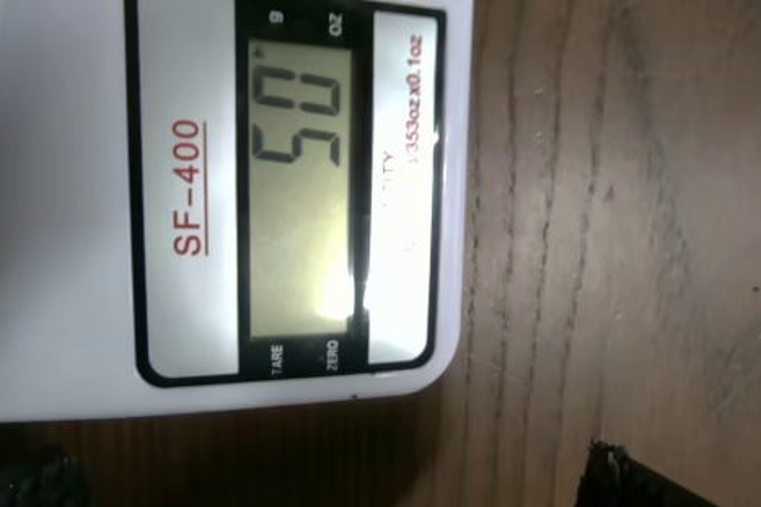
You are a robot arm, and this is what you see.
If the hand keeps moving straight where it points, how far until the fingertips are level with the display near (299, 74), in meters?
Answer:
Approx. 0.029 meters.
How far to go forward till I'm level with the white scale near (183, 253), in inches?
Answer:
Approx. 0.5 inches.
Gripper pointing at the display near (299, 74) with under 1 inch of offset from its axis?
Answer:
No.
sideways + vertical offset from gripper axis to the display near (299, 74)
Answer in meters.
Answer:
0.006 meters to the left; 0.066 meters up.
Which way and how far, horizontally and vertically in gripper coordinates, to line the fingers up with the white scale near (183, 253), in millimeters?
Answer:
25 millimeters to the left; 39 millimeters up.
